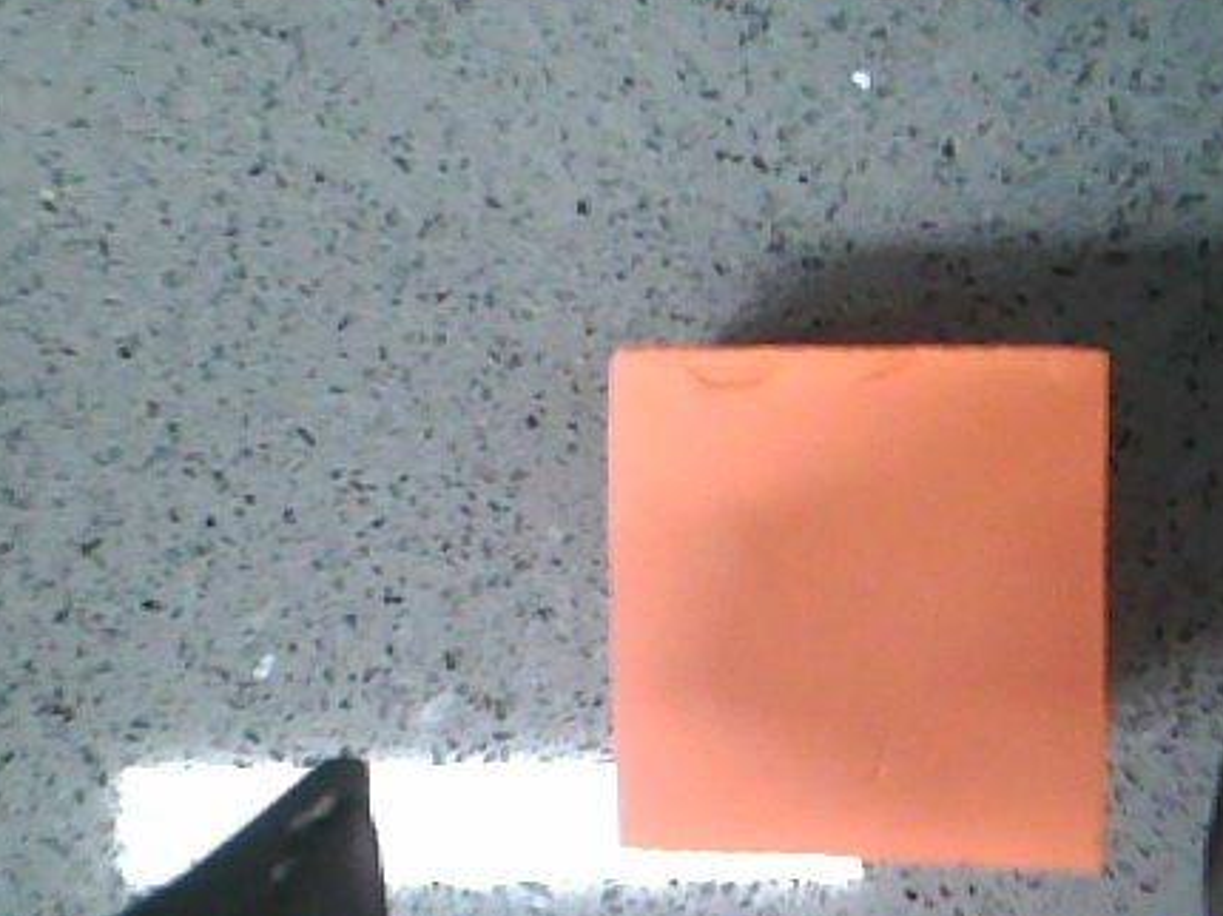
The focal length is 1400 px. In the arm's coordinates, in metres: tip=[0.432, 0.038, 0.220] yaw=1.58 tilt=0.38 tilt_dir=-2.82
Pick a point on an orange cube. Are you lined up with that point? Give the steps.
Orange cube: pixel (863, 530)
Spot straight below the gripper: (876, 739)
Error right in the image ≈ -0.001 m
Error up in the image ≈ 0.024 m
Image right, in the arm's axes = (cos(yaw), sin(yaw)) = (cos(1.58), sin(1.58)) = (-0.009, 1.000)
Image up, in the arm's axes = (-sin(yaw), cos(yaw)) = (-1.000, -0.009)
Move = error right × image right + error up × image up = -0.001 × (-0.009, 1.000) + 0.024 × (-1.000, -0.009) = (-0.024, -0.001) m
Target = tip + move = (0.432, 0.038) + (-0.024, -0.001) = (0.408, 0.037) m
Length of the move = √((-0.024)² + (-0.001)²) = 0.024 m
Lined up (within 0.02 m)? 0.024 ≥ 0.02, so no
